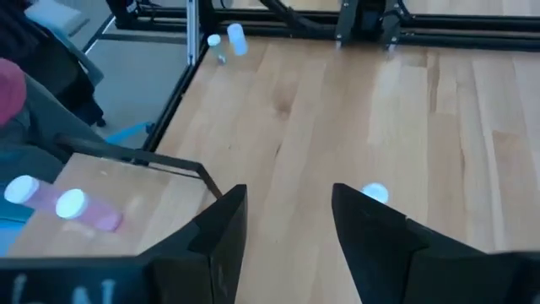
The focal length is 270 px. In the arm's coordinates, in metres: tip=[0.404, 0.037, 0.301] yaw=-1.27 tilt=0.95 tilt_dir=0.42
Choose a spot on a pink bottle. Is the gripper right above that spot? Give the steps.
Pink bottle: at (30, 192)
Where the gripper would land: (313, 285)
Gap right in the image ≈ -0.265 m
Gap up in the image ≈ 0.063 m
Image right, in the arm's axes = (cos(yaw), sin(yaw)) = (cos(-1.27), sin(-1.27)) = (0.296, -0.955)
Image up, in the arm's axes = (-sin(yaw), cos(yaw)) = (0.955, 0.296)
Move = gap right · image right + gap up · image up = -0.265 · (0.296, -0.955) + 0.063 · (0.955, 0.296) = (-0.018, 0.272) m
Target = tip + move = (0.404, 0.037) + (-0.018, 0.272) = (0.386, 0.309) m
Length of the move = √((-0.018)² + 0.272²) = 0.273 m
Lined up (within 0.02 m)? 0.273 ≥ 0.02, so no
